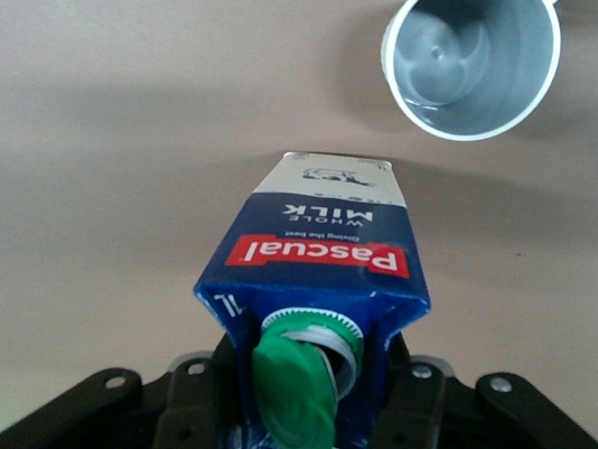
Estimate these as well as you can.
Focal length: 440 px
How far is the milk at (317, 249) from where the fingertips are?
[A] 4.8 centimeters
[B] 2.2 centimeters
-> [A] 4.8 centimeters
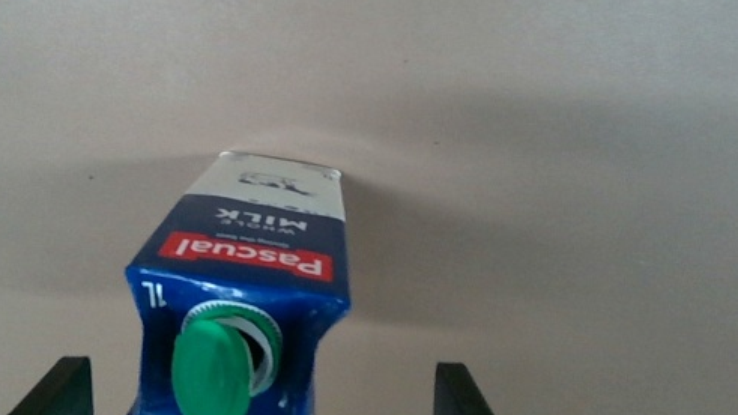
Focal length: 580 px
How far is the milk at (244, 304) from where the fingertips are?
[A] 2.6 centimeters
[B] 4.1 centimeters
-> [A] 2.6 centimeters
